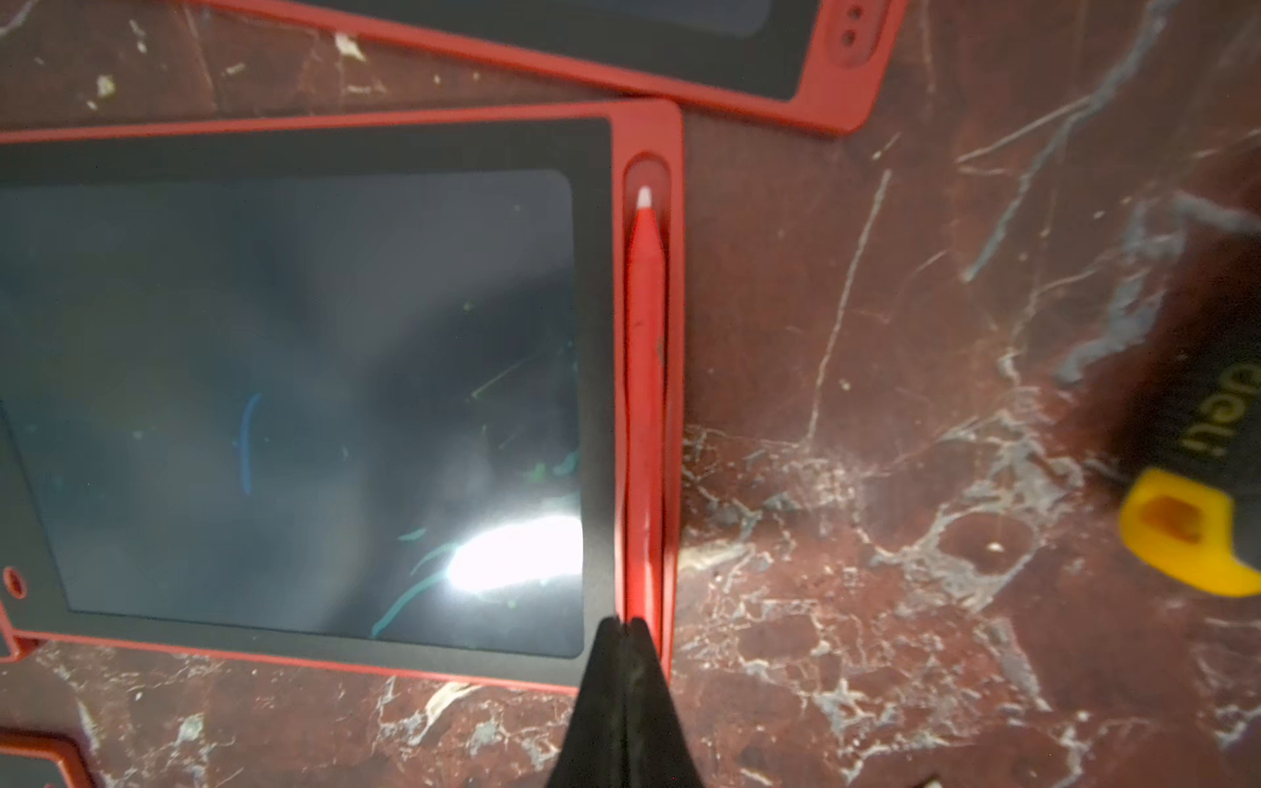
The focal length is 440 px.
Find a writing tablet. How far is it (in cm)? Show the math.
Pixel: (312, 444)
Endpoints: (340, 117), (340, 664)
Apparent size = 664 - 117 = 547 px
Actual size: about 14.4 cm
Depth = focal length * actual size / apparent size = 440 * 14.4 / 547 = 11.6 cm
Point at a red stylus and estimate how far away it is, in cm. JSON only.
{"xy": [645, 261], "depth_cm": 9.8}
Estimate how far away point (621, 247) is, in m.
0.10
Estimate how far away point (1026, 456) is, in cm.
10.4
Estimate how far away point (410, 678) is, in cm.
14.1
